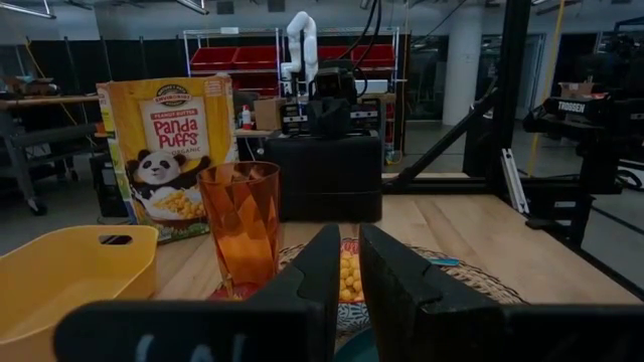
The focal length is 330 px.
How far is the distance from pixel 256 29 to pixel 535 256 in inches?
184.74

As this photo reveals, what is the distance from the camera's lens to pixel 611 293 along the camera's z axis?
15.70 inches

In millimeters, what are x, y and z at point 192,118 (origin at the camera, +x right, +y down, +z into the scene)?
(-208, -105, 515)

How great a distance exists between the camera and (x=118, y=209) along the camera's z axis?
293.4 cm

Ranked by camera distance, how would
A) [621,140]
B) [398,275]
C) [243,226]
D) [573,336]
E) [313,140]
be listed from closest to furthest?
[573,336] → [398,275] → [243,226] → [313,140] → [621,140]

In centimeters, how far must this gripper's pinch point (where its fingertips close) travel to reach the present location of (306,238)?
45.5

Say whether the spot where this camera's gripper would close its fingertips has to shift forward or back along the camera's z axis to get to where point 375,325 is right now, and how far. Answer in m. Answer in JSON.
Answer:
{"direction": "back", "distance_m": 0.023}

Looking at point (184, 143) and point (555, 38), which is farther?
point (555, 38)

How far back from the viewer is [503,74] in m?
0.682

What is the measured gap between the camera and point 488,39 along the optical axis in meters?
5.107

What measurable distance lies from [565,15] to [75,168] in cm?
721.7

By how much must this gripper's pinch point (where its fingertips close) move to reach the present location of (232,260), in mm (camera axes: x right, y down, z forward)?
(-109, 64, 242)

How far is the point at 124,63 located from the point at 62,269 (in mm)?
4950

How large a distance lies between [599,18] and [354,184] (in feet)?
20.238

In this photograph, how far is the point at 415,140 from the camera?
5.269 m

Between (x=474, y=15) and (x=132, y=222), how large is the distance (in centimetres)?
584.8

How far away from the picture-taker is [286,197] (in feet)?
1.968

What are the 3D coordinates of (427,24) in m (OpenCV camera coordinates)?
(1.641, -2.543, 5.156)

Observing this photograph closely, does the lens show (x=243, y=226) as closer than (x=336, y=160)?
Yes

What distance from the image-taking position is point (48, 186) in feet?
12.296

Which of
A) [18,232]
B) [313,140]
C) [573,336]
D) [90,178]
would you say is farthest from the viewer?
[90,178]

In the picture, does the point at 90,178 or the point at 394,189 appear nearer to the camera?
the point at 394,189

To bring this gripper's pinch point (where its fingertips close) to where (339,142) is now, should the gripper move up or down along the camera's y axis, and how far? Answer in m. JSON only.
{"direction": "up", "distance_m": 0.093}

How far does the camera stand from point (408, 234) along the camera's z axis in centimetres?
56.4

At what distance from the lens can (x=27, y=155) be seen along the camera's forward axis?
3.289 metres

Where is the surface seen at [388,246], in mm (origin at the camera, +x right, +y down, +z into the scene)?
(17, 16, 85)

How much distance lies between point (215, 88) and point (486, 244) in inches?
19.75
